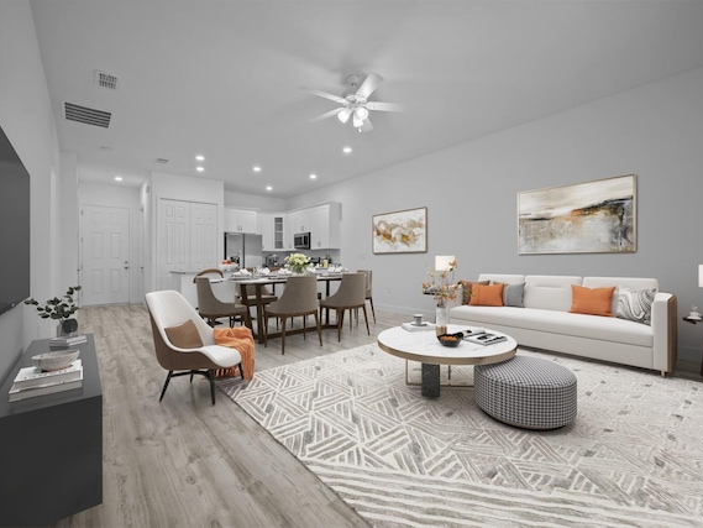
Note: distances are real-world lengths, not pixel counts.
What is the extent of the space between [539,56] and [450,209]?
2829mm

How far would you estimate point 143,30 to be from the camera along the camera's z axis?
280cm

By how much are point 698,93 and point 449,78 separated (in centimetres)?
254

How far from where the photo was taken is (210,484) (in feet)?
5.42

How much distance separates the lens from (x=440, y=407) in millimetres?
2392

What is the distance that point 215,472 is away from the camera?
1.74m

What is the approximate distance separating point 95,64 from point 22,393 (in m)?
3.28

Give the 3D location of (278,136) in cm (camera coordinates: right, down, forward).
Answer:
(-111, -197, 520)

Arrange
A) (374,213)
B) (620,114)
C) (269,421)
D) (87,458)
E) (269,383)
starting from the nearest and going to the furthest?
(87,458)
(269,421)
(269,383)
(620,114)
(374,213)

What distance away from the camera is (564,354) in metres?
3.59

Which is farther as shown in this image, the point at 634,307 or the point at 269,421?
the point at 634,307

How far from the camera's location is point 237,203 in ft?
30.6

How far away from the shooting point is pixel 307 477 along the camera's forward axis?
1.68 metres

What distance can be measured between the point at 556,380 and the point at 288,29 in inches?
129

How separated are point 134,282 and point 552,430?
9.12m

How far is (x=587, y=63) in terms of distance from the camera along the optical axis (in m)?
3.23

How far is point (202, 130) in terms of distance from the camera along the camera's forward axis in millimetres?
4907

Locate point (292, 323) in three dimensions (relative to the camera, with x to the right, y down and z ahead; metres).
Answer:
(-0.93, 0.94, 5.35)

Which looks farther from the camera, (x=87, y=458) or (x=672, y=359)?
(x=672, y=359)

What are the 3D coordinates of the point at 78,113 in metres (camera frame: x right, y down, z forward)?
(-3.42, -1.90, 4.33)

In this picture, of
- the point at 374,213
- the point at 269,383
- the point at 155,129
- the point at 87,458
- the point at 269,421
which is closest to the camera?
the point at 87,458

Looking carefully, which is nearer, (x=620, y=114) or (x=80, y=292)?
(x=620, y=114)

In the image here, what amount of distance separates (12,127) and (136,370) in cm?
226
